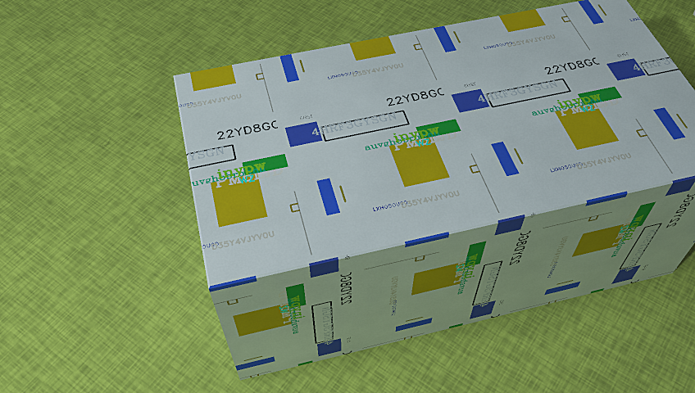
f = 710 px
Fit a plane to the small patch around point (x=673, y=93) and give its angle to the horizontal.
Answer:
approximately 0°
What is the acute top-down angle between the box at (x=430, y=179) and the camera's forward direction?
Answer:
approximately 76°
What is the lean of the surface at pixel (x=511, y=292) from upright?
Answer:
approximately 0°
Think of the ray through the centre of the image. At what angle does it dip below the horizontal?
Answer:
approximately 54°
